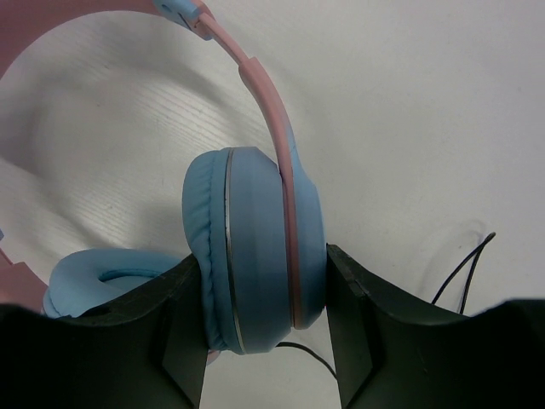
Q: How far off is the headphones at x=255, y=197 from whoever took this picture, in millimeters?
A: Approximately 118 mm
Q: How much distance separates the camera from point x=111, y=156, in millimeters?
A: Approximately 234 mm
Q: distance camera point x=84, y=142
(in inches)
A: Approximately 9.1 in
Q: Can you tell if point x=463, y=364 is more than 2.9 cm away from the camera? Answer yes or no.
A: Yes
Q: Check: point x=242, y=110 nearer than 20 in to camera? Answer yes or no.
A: Yes
